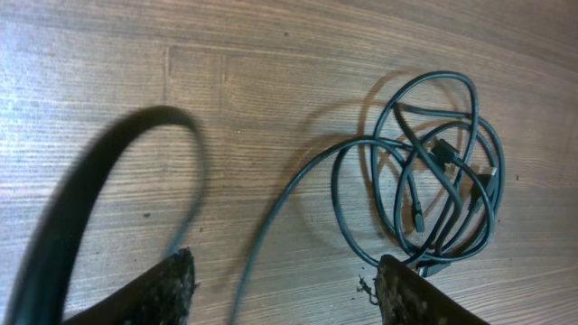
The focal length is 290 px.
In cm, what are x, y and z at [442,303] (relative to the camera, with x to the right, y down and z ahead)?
(3.3, 3.0, 6.2)

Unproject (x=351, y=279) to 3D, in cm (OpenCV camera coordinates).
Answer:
(5.7, 10.7, 26.8)

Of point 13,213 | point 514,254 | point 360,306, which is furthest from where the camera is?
point 514,254

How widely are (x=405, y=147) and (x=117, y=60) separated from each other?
233 mm

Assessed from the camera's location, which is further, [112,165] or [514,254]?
[514,254]

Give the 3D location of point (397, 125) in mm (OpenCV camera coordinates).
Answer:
(98, -35, 264)

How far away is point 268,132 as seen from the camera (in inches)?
8.61

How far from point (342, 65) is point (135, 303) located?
0.714 ft

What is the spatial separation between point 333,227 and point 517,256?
0.924 ft

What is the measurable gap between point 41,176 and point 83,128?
3.6 centimetres

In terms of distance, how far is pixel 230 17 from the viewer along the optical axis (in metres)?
0.197

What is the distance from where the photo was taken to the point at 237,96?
20.6 cm

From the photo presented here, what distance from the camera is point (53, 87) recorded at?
0.543 ft

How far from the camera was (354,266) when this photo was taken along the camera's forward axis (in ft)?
0.877

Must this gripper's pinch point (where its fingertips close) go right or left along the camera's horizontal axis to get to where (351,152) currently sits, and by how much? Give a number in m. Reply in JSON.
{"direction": "right", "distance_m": 0.054}

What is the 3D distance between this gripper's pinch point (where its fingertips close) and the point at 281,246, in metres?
0.144

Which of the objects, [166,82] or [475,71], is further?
[475,71]

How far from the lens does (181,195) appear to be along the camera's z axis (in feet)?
0.658

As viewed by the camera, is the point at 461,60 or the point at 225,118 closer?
the point at 225,118

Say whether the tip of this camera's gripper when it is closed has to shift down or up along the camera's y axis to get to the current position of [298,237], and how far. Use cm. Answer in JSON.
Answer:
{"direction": "down", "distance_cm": 2.7}

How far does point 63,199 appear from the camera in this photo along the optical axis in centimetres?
17.4

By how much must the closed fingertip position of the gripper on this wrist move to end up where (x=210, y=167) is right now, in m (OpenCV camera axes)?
(-0.054, -0.031, 0.110)

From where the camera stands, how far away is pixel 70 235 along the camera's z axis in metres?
0.178

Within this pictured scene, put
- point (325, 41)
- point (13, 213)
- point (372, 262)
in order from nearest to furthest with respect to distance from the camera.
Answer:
point (13, 213) → point (325, 41) → point (372, 262)

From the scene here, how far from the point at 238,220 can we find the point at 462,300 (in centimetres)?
29.0

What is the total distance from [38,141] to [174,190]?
0.262ft

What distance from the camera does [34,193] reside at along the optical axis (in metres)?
0.169
